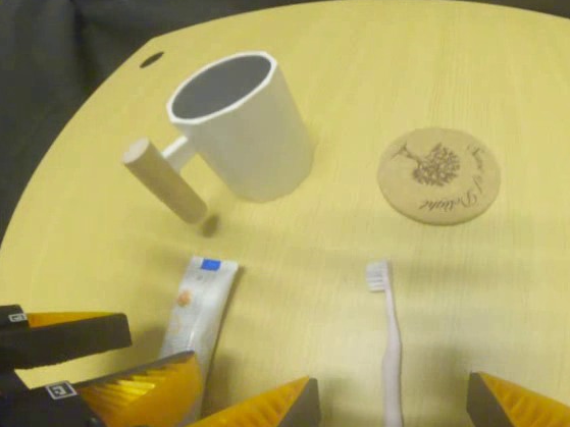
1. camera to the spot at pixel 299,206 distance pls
0.266 m
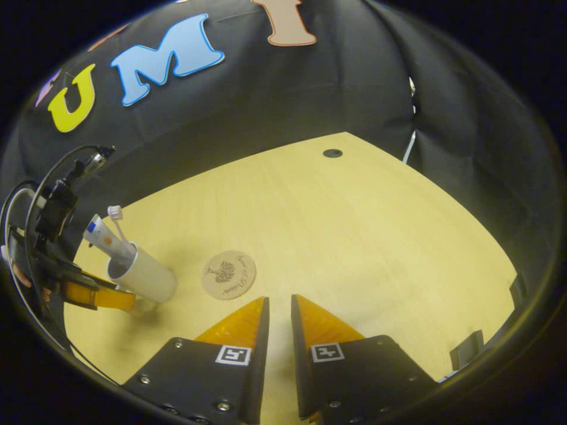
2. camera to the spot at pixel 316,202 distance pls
0.355 m
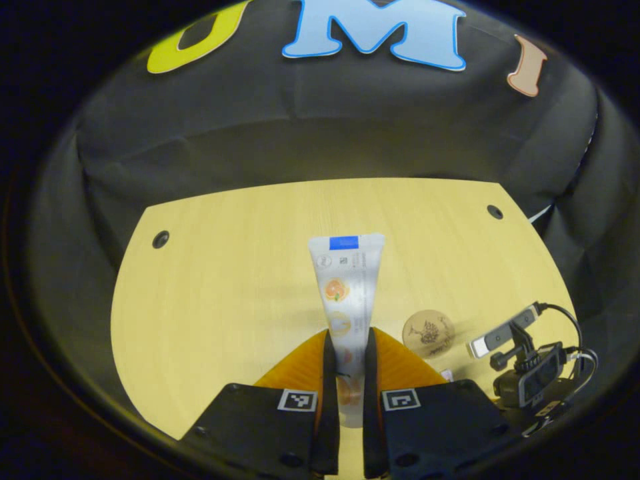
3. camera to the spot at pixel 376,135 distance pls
0.444 m
